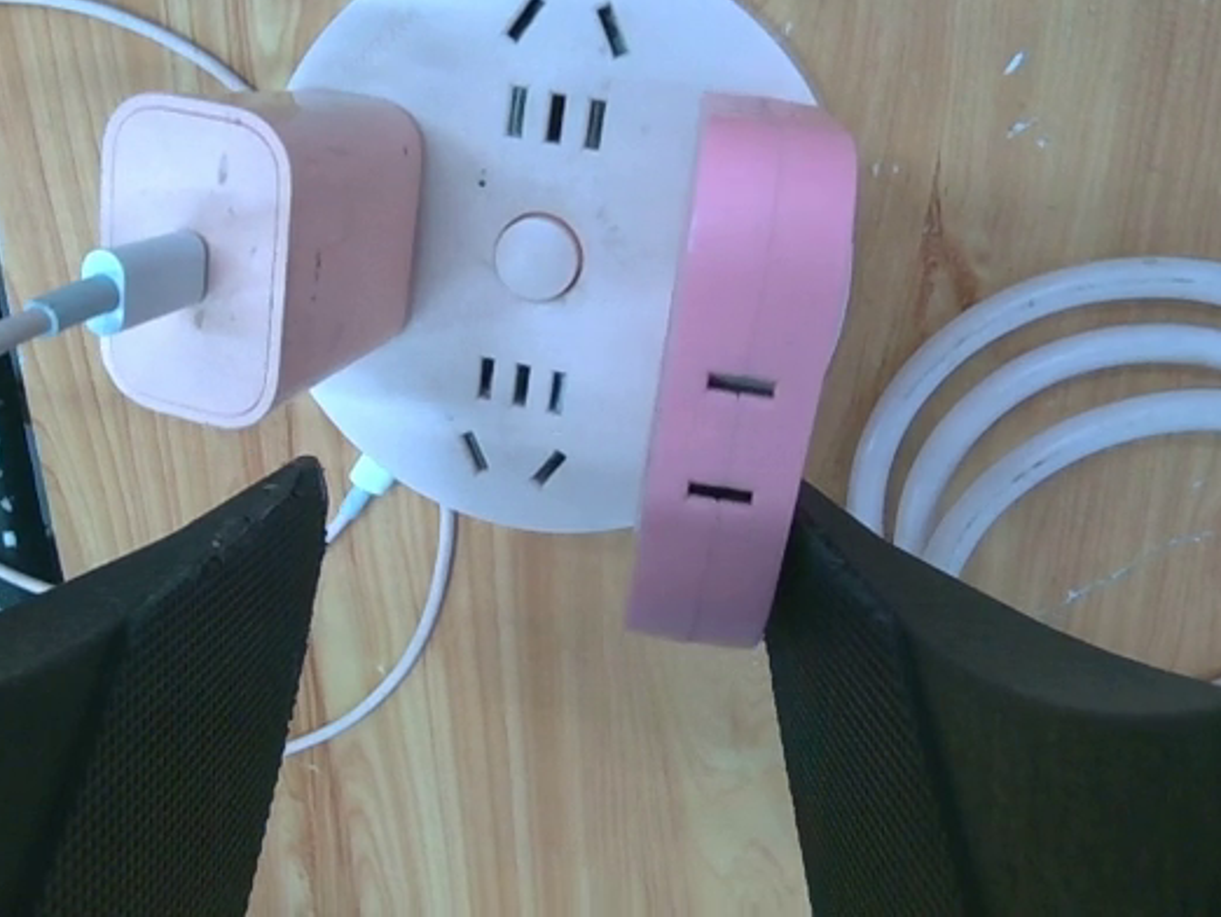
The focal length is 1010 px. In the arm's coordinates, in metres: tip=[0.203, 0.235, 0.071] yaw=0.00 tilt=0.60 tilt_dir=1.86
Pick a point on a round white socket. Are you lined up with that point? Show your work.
Round white socket: pixel (546, 40)
Where the gripper would land if lowered vertically: (570, 422)
Offset right in the image ≈ -0.004 m
Offset up in the image ≈ 0.063 m
Image right, in the arm's axes = (cos(yaw), sin(yaw)) = (cos(0.00), sin(0.00)) = (1.000, 0.000)
Image up, in the arm's axes = (-sin(yaw), cos(yaw)) = (0.000, 1.000)
Move = offset right · image right + offset up · image up = -0.004 · (1.000, 0.000) + 0.063 · (0.000, 1.000) = (-0.004, 0.063) m
Target = tip + move = (0.203, 0.235) + (-0.004, 0.063) = (0.199, 0.298) m
Distance to move = √((-0.004)² + 0.063²) = 0.063 m
Lined up (within 0.02 m)? 0.063 ≥ 0.02, so no
